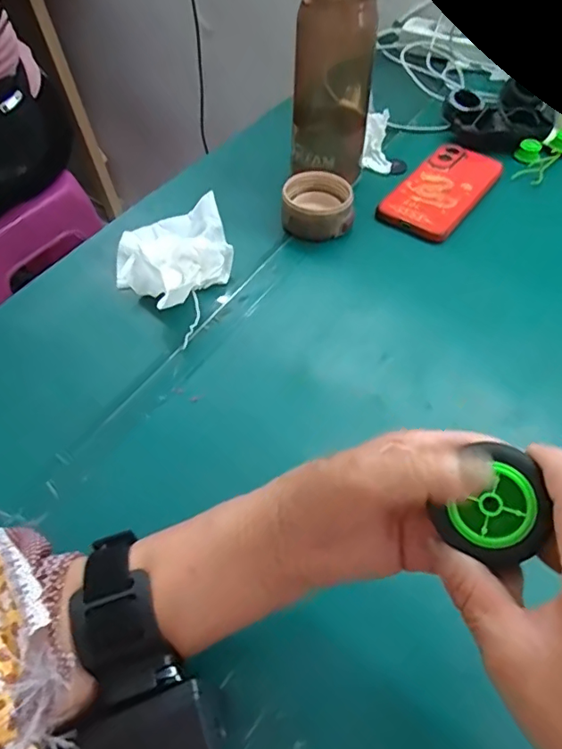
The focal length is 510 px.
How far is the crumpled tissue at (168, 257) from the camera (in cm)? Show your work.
Edges: (116, 285), (225, 235)
True span across the view ≈ 10.8 cm
Span in the image = √((225 − 116)² + (285 − 235)²) = 120 px
Distance from the camera = focal length × true span / span in the image = 510 × 10.8 / 120 = 45.9 cm
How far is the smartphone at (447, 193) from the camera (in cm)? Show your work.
Edges: (376, 217), (501, 164)
True span across the view ≈ 14.4 cm
Span in the image = √((501 − 376)² + (217 − 164)²) = 136 px
Distance from the camera = focal length × true span / span in the image = 510 × 14.4 / 136 = 54.0 cm
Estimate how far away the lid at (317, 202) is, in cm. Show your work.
Edges: (281, 206), (353, 206)
True span across the view ≈ 7.1 cm
Span in the image = 353 − 281 = 72 px
Distance from the camera = focal length × true span / span in the image = 510 × 7.1 / 72 = 50.3 cm
